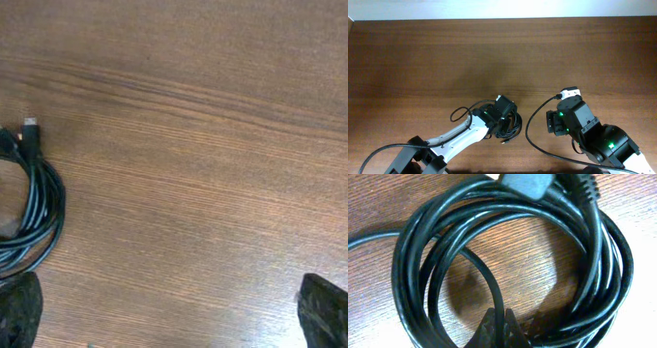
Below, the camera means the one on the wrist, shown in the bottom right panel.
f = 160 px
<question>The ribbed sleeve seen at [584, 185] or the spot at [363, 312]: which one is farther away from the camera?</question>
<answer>The spot at [363, 312] sits farther back.</answer>
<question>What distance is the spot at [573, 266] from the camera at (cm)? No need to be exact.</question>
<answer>11 cm or so.</answer>
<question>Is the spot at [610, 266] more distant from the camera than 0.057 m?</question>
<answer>Yes</answer>
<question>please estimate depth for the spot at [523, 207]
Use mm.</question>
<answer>Somewhere near 91 mm.</answer>
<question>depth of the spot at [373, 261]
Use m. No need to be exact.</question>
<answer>Somewhere near 0.10 m.</answer>
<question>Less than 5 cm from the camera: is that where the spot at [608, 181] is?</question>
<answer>No</answer>
